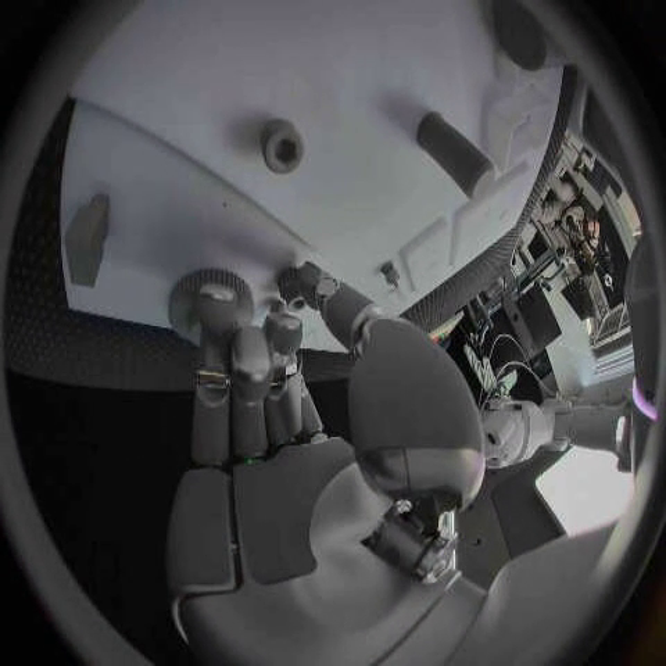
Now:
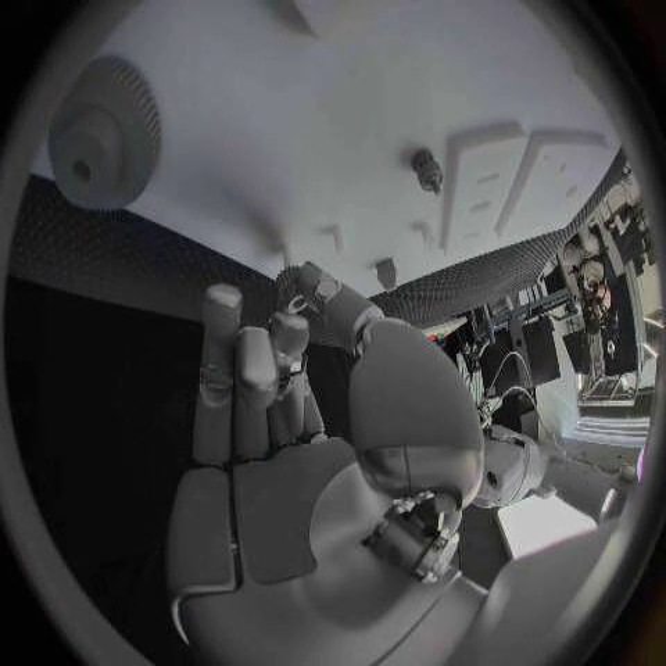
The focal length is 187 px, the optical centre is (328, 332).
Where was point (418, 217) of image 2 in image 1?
[392, 286]
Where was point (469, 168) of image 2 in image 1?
[416, 256]
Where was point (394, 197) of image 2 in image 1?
[375, 286]
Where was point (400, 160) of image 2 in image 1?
[375, 271]
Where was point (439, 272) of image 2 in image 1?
[419, 301]
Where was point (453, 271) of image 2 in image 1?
[429, 296]
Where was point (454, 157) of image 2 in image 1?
[405, 257]
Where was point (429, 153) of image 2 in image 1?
[390, 261]
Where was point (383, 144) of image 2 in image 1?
[364, 270]
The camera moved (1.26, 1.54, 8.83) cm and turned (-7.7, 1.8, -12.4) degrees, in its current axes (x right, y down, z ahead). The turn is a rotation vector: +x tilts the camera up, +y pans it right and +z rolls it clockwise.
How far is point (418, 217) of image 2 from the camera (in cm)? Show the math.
Match in image 1: (392, 286)
Lens distortion: too large to triangulate
Estimated depth ≈ 12.5 cm
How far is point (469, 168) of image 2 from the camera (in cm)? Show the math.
Match in image 1: (416, 256)
Lens distortion: too large to triangulate
Estimated depth ≈ 7.6 cm
